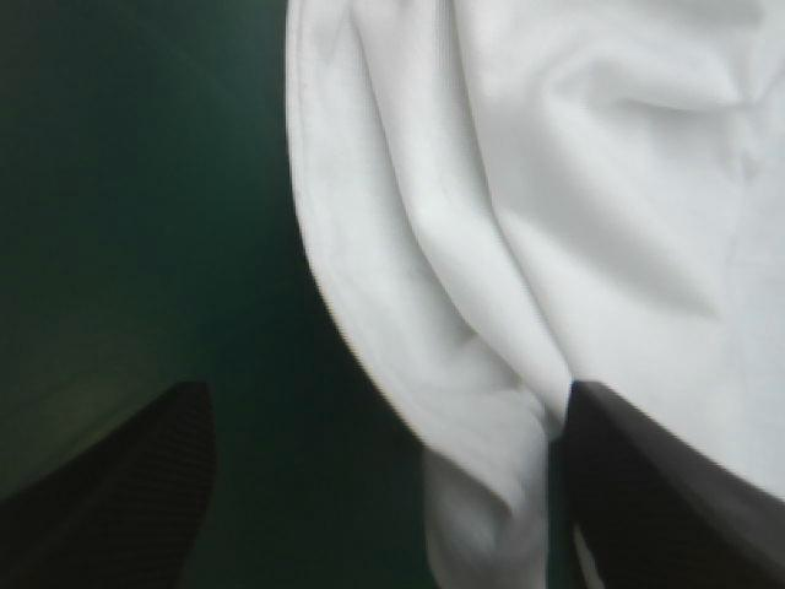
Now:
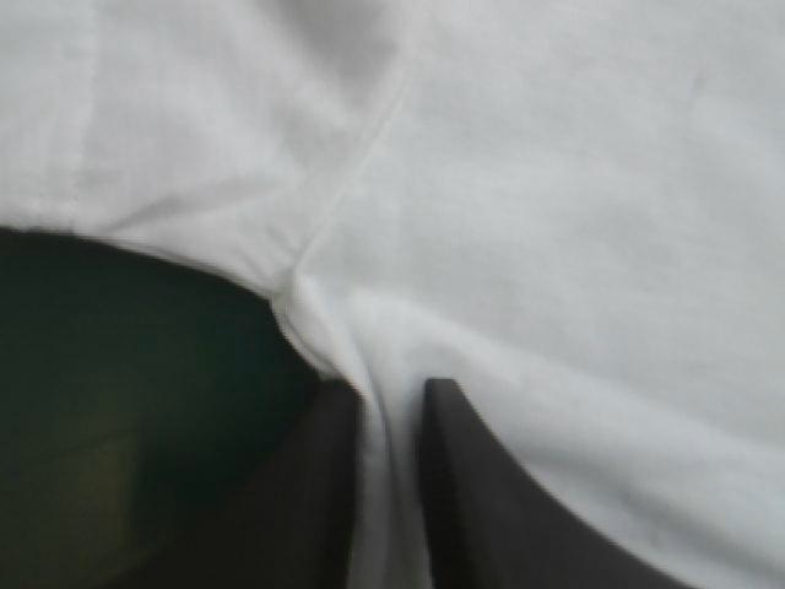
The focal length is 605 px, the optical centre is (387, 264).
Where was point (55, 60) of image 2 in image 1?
out of view
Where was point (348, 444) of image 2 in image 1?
on the gripper
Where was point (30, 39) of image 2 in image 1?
out of view
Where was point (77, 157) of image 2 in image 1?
out of view
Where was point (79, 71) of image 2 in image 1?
out of view
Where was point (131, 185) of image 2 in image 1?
out of view
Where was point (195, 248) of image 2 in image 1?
out of view
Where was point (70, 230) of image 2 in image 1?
out of view
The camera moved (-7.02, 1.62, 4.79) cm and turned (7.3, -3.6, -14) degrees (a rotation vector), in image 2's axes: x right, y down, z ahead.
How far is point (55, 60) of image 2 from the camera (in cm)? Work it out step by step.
Same point in image 1: out of view, so can't triangulate
Depth by eye: about 11.4 cm
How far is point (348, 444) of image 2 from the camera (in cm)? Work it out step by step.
Same point in image 1: it moves with the camera, so can't triangulate
Depth by eye: about 10.0 cm
